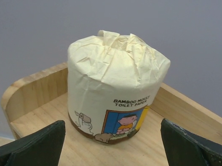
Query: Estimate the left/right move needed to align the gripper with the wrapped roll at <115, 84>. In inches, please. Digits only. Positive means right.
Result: 0.1
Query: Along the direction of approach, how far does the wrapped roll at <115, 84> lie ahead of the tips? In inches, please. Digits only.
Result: 1.4
